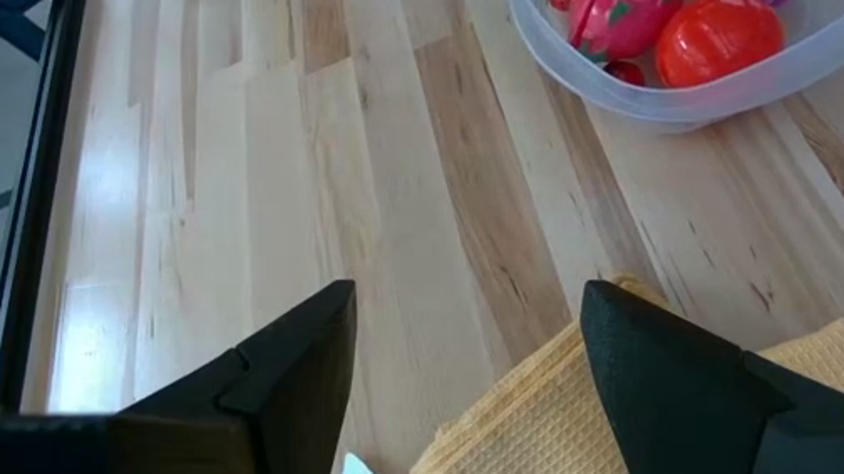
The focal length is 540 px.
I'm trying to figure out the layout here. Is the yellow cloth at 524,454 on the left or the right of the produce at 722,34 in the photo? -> left
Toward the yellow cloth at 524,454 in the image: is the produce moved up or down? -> down
